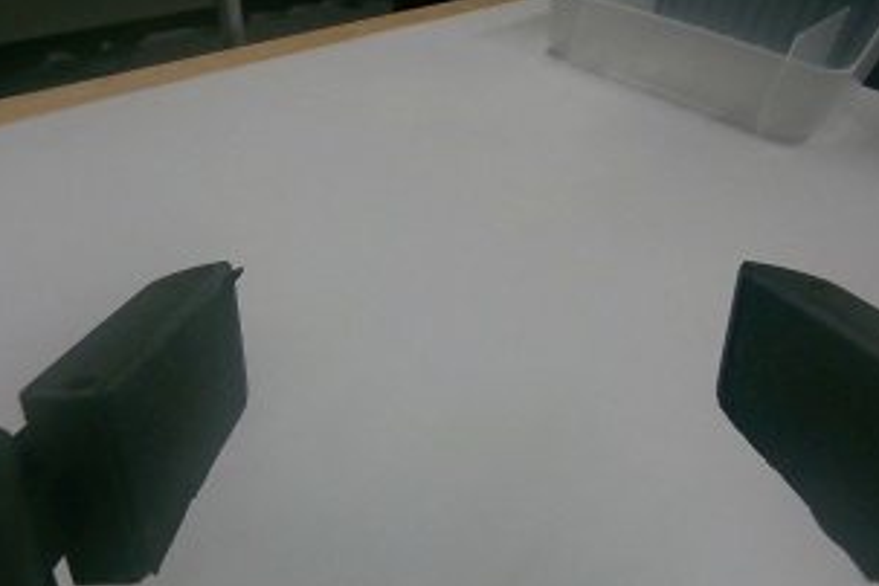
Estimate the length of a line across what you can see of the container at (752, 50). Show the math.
Real span ≈ 20.8 cm
Opposite edges: (564, 55), (877, 55)
Apparent span = 877 - 564 = 313 px
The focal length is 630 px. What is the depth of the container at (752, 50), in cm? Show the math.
Distance from the camera = focal length · real span / apparent span = 630 · 20.8 / 313 = 41.9 cm
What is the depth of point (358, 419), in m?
0.217
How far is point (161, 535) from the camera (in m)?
0.077
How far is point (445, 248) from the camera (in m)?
0.298
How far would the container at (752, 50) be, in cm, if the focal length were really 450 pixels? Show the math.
Distance from the camera = focal length · real span / apparent span = 450 · 20.8 / 313 = 29.9 cm
